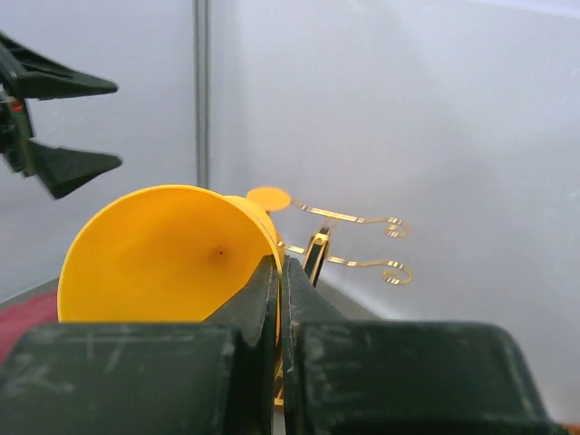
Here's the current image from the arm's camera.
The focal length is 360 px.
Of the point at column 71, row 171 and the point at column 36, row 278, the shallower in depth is the point at column 71, row 171.
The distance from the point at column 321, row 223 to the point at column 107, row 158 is 49.7 cm.
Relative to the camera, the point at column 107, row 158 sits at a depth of 40.7 cm.
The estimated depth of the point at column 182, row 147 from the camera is 92.5 cm.
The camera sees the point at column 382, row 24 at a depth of 56.7 cm.
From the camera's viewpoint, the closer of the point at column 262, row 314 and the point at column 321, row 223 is the point at column 262, row 314.
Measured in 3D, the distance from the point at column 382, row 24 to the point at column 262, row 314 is 61.0 cm.
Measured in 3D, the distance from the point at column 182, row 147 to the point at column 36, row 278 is 44.8 cm.
